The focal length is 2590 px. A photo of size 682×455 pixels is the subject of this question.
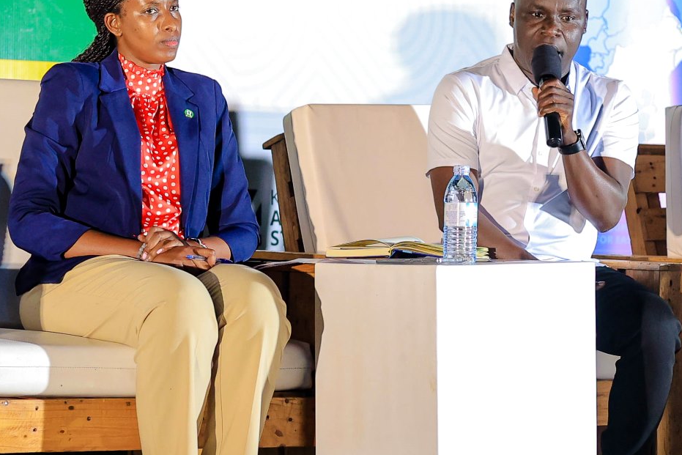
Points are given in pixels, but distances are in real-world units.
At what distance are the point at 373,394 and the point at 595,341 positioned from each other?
64 cm

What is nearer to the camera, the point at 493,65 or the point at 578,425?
the point at 578,425

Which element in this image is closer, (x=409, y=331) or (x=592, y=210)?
(x=409, y=331)

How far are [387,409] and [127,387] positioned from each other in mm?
484

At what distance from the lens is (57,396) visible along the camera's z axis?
188 inches

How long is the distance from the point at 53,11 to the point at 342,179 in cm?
138

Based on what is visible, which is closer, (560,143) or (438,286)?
(438,286)

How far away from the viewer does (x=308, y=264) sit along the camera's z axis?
5.25 meters

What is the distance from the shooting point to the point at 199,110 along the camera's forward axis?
5.67m

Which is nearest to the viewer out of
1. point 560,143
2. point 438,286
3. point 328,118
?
point 438,286

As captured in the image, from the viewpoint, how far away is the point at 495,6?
27.5 ft

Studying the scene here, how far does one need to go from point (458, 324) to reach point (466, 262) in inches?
8.8

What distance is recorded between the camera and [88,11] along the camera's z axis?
5831 mm

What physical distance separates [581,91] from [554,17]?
8.7 inches

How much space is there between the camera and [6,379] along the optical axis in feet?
15.4

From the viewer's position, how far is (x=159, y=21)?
5.62m

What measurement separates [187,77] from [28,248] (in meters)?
0.73

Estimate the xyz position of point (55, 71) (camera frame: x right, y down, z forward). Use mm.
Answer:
(-610, -333, 5535)

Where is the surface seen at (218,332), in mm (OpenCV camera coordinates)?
(-228, 195, 4837)

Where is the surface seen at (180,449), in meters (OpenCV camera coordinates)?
(-0.28, 0.39, 4.57)

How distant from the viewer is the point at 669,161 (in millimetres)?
6131

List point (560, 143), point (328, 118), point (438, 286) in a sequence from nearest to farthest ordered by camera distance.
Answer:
1. point (438, 286)
2. point (560, 143)
3. point (328, 118)

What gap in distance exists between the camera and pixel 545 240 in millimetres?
5851
